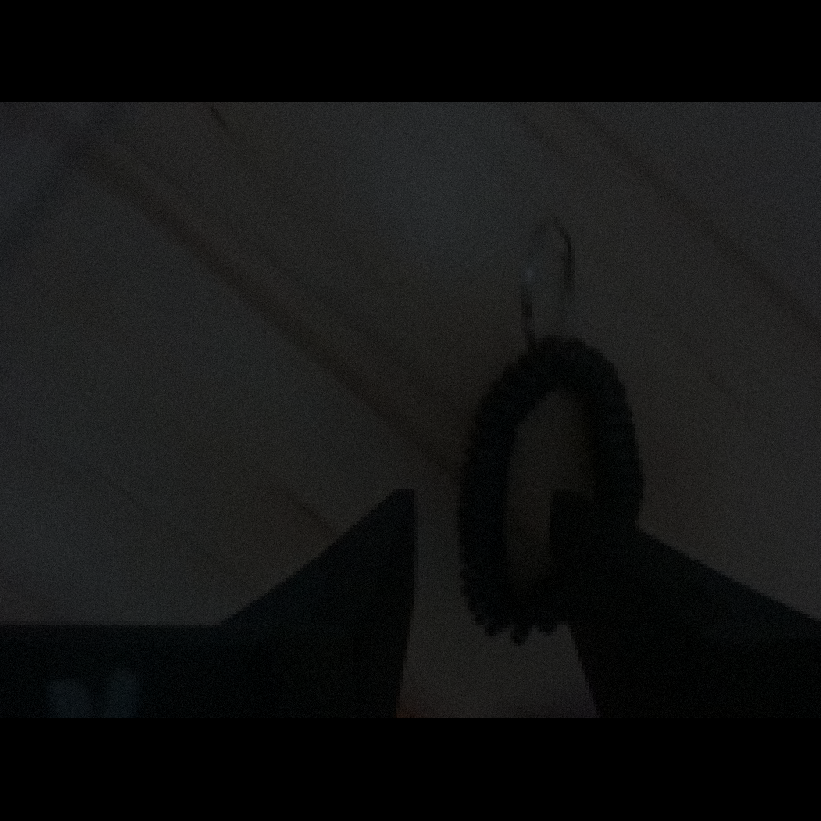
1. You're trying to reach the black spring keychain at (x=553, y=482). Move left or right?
Right.
